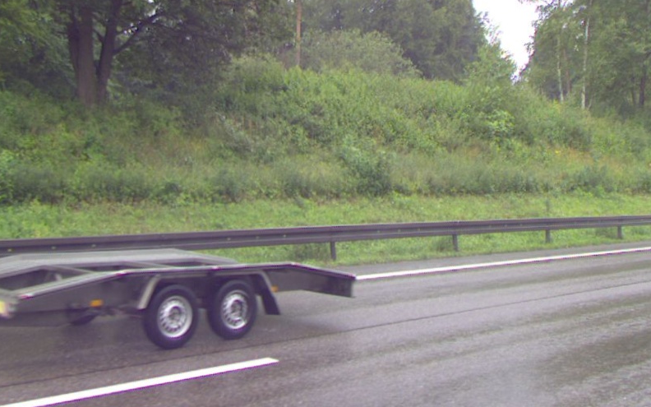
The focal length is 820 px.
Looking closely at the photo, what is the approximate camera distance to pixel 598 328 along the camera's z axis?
897 cm

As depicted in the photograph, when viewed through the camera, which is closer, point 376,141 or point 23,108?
point 23,108

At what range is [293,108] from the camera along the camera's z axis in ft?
80.5

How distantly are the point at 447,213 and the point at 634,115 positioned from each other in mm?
26953

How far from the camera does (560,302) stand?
10715mm

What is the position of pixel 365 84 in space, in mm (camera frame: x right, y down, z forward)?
(1289, -3913, 27937)

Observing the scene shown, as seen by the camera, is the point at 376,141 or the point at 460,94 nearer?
the point at 376,141

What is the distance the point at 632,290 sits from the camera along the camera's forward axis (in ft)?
40.5

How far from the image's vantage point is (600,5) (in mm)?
42979

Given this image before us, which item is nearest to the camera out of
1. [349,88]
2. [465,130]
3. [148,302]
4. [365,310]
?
[148,302]

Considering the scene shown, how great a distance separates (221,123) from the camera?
22.7 metres

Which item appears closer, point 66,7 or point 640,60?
point 66,7

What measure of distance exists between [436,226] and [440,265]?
8.71 feet

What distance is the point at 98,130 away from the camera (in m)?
18.6

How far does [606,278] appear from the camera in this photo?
13558 mm

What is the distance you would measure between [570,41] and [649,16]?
6260 millimetres

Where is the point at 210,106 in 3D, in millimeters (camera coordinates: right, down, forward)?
(-3393, -2739, 23655)

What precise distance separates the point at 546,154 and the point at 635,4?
16.1 m

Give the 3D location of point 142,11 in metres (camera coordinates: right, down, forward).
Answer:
(-6.33, -6.38, 27.54)

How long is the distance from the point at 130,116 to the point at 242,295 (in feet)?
45.7

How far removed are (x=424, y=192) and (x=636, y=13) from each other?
2651 centimetres

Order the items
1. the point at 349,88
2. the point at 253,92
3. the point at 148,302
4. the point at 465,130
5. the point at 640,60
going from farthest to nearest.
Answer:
the point at 640,60, the point at 465,130, the point at 349,88, the point at 253,92, the point at 148,302

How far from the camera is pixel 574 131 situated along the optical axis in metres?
34.3
